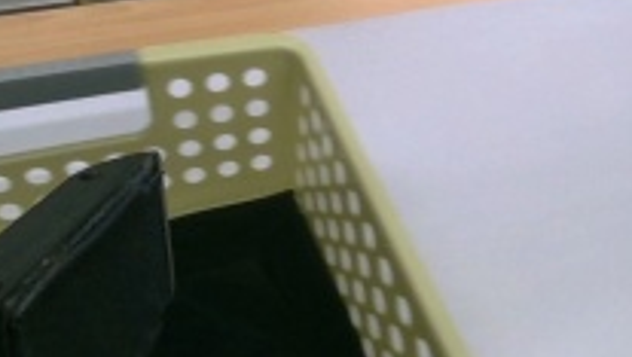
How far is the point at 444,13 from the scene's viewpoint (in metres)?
0.44

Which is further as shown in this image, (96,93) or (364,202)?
(96,93)

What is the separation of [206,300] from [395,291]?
4.09 inches

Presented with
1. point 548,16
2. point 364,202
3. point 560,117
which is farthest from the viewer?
point 548,16

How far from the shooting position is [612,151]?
34.6 cm

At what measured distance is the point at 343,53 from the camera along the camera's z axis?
1.332 ft

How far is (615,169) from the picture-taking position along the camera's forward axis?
337 mm

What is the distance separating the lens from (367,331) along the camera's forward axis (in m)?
0.25

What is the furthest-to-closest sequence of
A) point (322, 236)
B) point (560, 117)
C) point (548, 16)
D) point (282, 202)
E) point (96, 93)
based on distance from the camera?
point (548, 16) > point (560, 117) > point (282, 202) > point (322, 236) > point (96, 93)

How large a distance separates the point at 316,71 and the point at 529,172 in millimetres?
141

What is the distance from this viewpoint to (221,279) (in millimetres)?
289

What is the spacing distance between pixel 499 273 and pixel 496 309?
0.02m

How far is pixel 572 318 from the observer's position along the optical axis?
27.7cm

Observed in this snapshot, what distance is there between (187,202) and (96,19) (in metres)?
0.21

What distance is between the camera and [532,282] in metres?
0.29

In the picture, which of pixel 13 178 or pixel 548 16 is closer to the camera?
pixel 13 178

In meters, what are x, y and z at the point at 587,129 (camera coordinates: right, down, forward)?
(0.153, -0.027, 0.358)

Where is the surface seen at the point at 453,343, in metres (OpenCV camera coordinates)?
(0.037, 0.044, 0.177)

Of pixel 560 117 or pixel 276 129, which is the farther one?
pixel 560 117

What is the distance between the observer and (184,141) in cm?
29.5

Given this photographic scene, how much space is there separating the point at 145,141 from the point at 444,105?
0.17 m

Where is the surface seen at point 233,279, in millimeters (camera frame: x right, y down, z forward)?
(-34, 42, 289)

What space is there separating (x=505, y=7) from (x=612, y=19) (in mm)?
75
